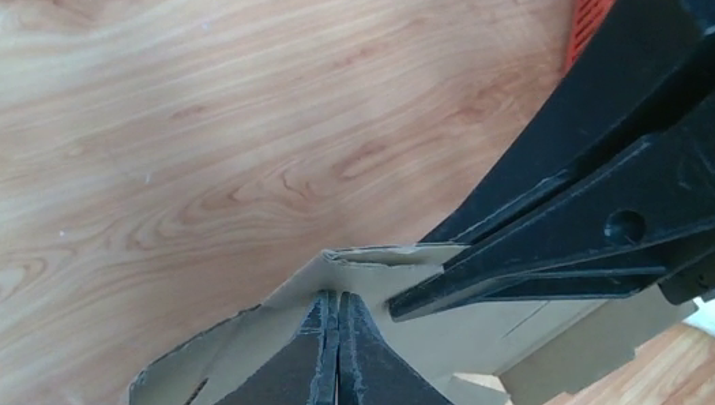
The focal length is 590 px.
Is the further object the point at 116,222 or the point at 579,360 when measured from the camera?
the point at 116,222

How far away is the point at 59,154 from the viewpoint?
0.375 meters

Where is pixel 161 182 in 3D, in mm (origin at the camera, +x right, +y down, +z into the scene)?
(-132, -14, 394)

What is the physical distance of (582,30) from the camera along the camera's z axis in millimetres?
544

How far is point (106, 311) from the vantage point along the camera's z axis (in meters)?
0.358

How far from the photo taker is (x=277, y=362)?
97 millimetres

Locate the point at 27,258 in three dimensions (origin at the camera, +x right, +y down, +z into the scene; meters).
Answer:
(-0.201, 0.034, 0.350)

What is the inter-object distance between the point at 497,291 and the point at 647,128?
6.1cm

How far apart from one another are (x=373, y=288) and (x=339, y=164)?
11.38 inches

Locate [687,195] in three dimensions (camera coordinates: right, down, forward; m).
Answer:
(0.065, -0.001, 0.117)

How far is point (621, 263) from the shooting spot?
16.2 cm

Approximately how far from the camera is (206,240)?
0.393 metres

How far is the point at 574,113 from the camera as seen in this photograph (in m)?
0.137

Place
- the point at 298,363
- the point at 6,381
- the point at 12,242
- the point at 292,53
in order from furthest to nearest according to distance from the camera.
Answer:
the point at 292,53 → the point at 12,242 → the point at 6,381 → the point at 298,363

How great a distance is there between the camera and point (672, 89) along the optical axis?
11.9 centimetres

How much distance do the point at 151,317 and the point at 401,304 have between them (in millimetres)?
240

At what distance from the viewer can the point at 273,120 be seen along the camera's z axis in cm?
43.8

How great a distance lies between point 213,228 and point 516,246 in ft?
0.930

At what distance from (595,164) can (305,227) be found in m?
0.299

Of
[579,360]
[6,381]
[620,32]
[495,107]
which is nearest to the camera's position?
[620,32]

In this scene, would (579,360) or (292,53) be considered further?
(292,53)

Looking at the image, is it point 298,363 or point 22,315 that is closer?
point 298,363

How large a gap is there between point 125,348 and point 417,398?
1.044ft
